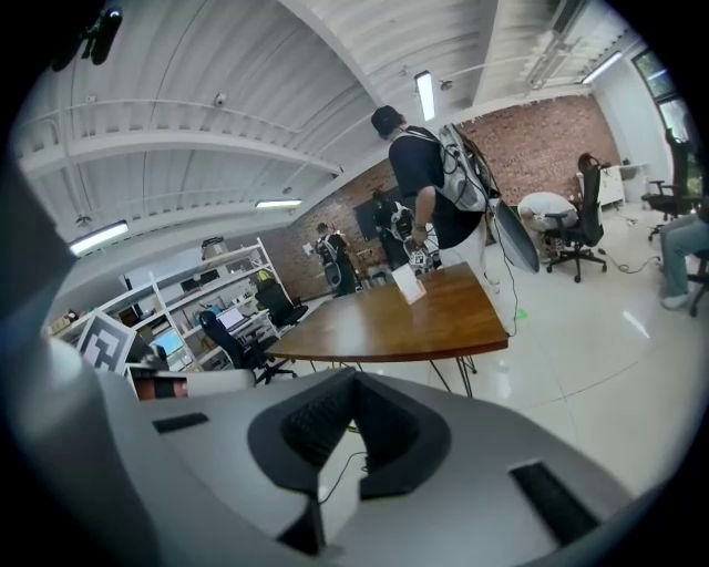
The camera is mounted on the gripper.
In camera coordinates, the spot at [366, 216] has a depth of 2.99 metres.
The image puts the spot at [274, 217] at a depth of 4.05 metres.
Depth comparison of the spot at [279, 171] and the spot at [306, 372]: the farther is the spot at [279, 171].
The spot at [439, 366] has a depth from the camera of 1.11 metres.
